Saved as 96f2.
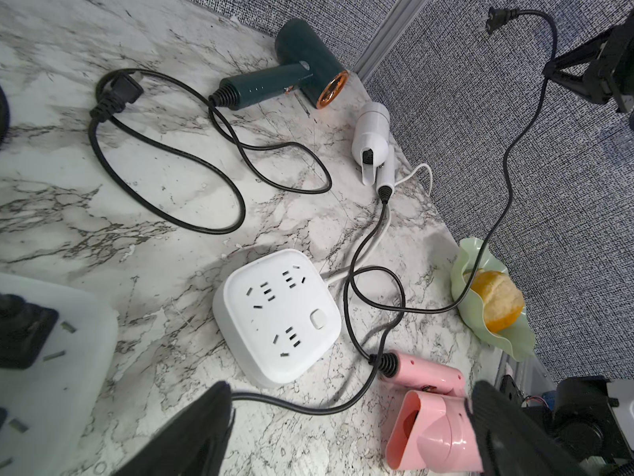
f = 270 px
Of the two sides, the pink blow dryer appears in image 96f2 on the right.
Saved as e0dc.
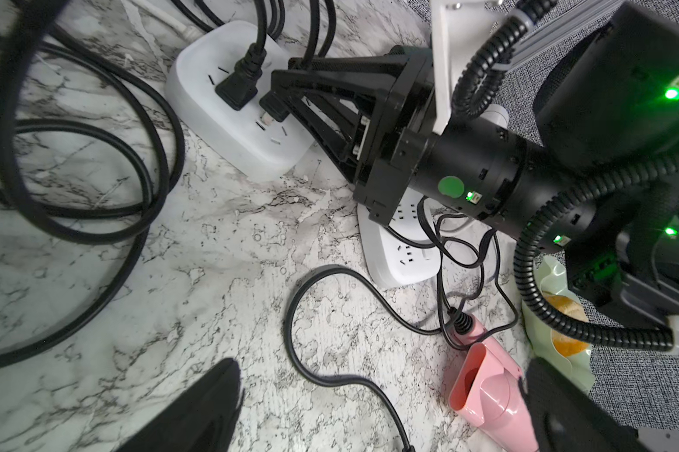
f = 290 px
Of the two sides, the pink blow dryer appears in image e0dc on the right.
